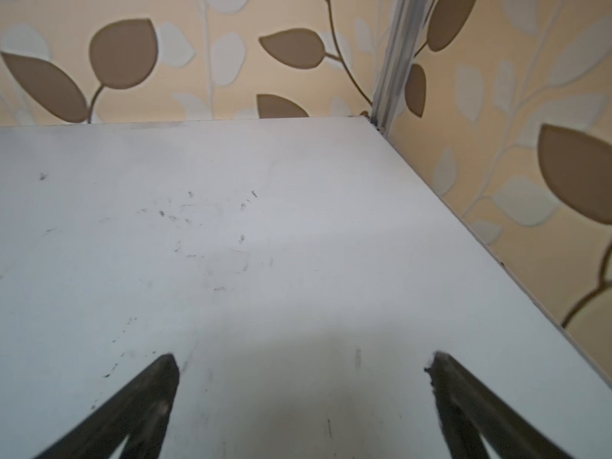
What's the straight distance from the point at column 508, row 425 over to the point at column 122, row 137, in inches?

18.5 in

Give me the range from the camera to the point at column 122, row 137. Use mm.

367 mm

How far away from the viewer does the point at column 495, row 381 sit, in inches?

7.2 in

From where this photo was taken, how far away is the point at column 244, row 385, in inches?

6.6 in

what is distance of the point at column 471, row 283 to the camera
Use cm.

23.8 cm

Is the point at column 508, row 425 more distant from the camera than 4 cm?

Yep

